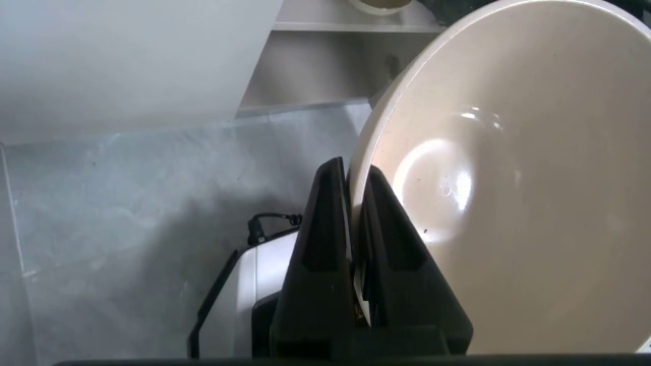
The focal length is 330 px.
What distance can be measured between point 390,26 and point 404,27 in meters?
0.036

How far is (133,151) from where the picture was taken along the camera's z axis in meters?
0.728

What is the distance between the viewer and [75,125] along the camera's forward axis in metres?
0.556

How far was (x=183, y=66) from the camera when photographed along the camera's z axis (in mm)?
481

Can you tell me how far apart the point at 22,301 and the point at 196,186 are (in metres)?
0.364

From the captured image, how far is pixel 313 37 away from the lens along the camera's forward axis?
84.5 cm

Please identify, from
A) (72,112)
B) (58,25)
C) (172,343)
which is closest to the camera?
(58,25)

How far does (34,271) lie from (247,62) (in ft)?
1.823

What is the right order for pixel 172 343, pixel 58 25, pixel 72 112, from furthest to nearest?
pixel 172 343, pixel 72 112, pixel 58 25

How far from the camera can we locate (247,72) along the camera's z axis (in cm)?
55.3

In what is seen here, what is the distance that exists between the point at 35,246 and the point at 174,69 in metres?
0.455

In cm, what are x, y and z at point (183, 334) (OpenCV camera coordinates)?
(-29.7, 31.1, 69.7)

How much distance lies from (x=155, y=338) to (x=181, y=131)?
1.485 feet

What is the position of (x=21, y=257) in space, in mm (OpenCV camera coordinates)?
(-558, 131, 610)

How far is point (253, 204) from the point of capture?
0.819 metres

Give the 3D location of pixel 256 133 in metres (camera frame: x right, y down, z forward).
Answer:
(-0.176, -0.138, 0.865)

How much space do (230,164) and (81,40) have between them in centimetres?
46.2

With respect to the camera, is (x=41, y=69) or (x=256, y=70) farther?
(x=256, y=70)

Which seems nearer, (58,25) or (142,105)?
(58,25)

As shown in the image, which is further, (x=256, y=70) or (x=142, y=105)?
(x=256, y=70)

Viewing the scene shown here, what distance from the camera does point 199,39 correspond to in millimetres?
430

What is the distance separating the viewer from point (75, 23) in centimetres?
34.5

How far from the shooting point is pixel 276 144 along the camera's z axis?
2.887 ft
